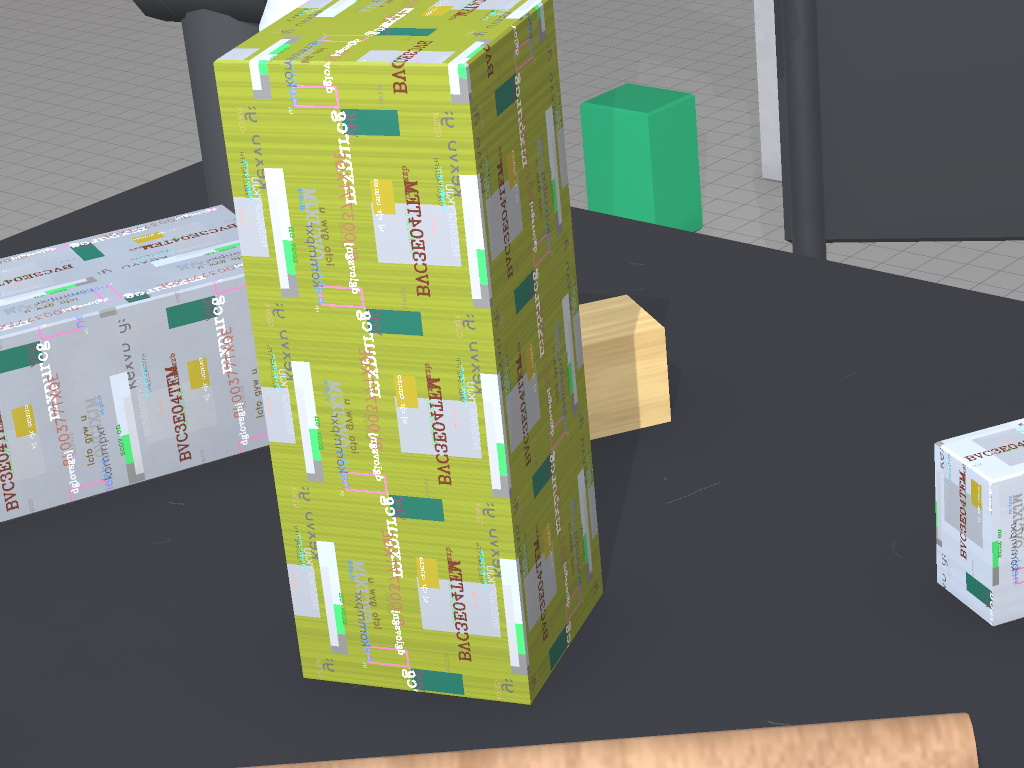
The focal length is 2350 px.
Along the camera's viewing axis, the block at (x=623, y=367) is 33.2 inches out.
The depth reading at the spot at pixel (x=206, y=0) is 35.7 inches.
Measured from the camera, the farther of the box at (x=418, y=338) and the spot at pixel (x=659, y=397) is the spot at pixel (x=659, y=397).
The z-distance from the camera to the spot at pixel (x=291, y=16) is 26.3 inches.
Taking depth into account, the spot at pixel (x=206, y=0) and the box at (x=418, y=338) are 12.1 inches apart.
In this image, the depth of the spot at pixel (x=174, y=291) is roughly 32.7 inches.
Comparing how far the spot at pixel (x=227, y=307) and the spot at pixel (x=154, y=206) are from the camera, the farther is the spot at pixel (x=154, y=206).
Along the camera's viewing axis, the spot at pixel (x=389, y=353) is 25.7 inches out.
